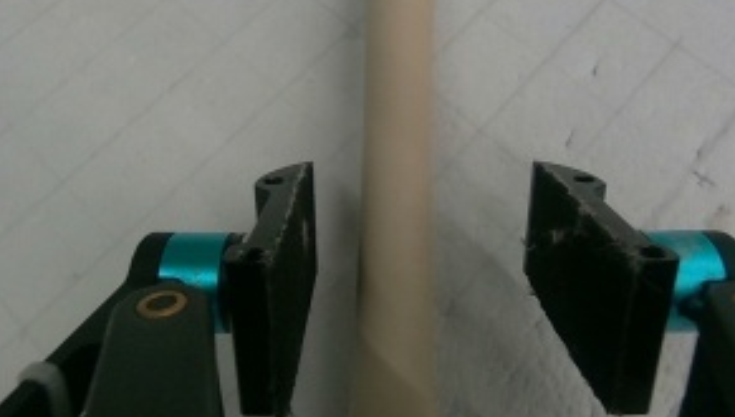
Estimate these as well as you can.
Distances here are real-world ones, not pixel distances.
Distance of the spot at pixel (579, 231) relative to the spot at pixel (503, 18)?
=> 71 mm
Distance of the spot at pixel (473, 36) relative to the spot at pixel (173, 82)?
=> 71 mm
Distance of the spot at pixel (198, 140) relative to the spot at pixel (286, 329)?
=> 62 mm
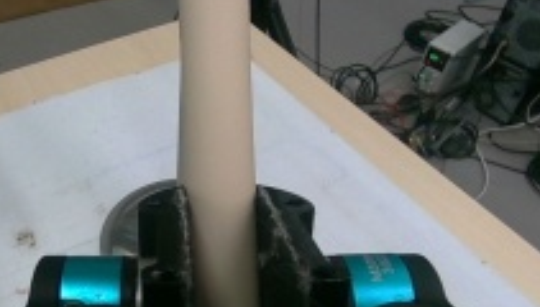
Distance of the spot at pixel (472, 106) relative to the spot at pixel (456, 177)?
=> 313 mm
Distance of the spot at pixel (357, 88) relative to the spot at pixel (57, 44)?
=> 990 mm
Distance of the spot at pixel (8, 188) relative to the spot at pixel (44, 221)?
=> 58 mm
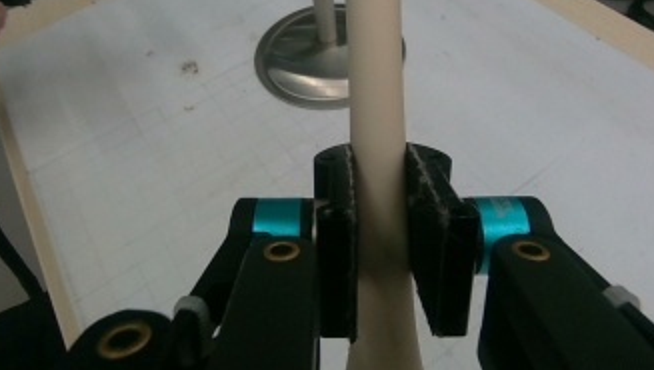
Distance of the spot at pixel (1, 193) relative to the spot at pixel (3, 167)?
=> 85 mm
Distance of the spot at pixel (237, 107) relative to the spot at pixel (109, 107)?
=> 126 mm
Distance of the spot at pixel (55, 127) relative to the spot at pixel (385, 219)?
=> 413 mm
